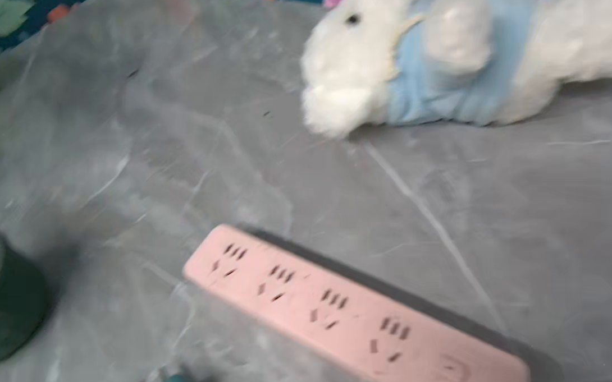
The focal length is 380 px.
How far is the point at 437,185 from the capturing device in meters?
0.303

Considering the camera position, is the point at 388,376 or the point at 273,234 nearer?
the point at 388,376

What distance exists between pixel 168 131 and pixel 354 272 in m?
0.281

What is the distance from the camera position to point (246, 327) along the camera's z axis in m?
0.271

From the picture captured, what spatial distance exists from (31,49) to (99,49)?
153mm

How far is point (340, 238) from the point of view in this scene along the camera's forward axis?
297 millimetres

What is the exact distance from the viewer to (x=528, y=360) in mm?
206

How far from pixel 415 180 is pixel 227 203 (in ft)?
0.556

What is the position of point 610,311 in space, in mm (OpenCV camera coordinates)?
(189, 70, 209)

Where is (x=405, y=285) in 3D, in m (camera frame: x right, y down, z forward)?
(0.072, 0.063, 0.257)

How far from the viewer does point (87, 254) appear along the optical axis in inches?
14.15

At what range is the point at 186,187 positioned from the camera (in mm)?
384

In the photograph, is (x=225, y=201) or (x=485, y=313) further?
(x=225, y=201)

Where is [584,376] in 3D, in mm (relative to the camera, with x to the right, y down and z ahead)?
(160, 100, 192)

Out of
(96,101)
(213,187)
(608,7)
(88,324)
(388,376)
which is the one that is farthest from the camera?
(96,101)

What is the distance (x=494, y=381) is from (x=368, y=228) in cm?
14.0

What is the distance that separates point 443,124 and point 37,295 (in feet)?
1.191

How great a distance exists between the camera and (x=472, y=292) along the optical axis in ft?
0.789

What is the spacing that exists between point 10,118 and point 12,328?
1.207 feet

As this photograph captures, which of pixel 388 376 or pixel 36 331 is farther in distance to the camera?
pixel 36 331

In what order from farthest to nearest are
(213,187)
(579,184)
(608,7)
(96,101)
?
1. (96,101)
2. (213,187)
3. (579,184)
4. (608,7)

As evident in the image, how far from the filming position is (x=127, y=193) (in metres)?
0.400

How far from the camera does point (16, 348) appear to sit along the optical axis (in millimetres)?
296
